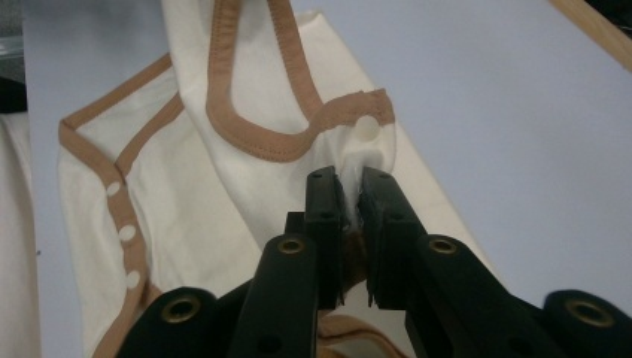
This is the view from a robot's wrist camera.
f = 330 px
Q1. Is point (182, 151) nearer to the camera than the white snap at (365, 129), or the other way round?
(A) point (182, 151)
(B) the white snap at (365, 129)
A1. B

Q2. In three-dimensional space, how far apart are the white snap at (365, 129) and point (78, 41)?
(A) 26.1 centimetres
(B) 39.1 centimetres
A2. A

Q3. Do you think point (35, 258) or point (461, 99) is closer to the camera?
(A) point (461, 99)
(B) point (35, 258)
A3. B

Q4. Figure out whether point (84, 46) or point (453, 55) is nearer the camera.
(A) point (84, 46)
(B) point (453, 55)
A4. A

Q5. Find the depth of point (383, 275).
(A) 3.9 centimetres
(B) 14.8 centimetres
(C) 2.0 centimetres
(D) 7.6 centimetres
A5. D

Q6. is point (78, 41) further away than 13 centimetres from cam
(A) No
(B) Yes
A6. B

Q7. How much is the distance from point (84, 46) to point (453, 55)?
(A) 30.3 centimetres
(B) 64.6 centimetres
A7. A

